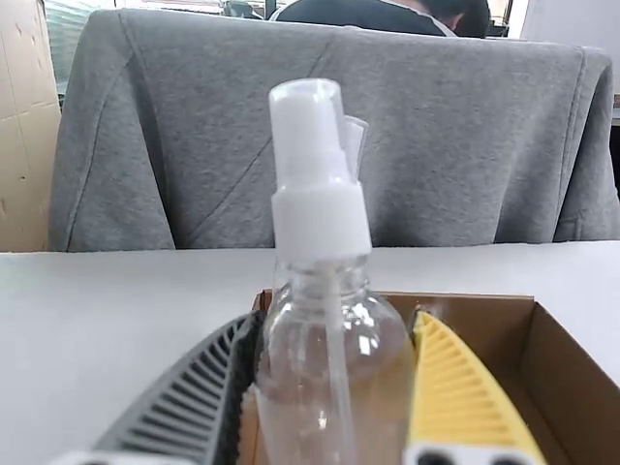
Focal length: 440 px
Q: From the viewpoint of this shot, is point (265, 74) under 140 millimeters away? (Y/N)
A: N
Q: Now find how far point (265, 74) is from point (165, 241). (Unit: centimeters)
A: About 17.7 centimeters.
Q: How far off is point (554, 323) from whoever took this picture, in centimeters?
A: Looks like 23.2 centimeters.
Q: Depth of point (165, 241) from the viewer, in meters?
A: That's 0.408 meters.
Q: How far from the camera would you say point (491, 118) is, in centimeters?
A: 38.5 centimeters.
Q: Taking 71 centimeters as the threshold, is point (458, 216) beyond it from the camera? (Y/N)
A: N
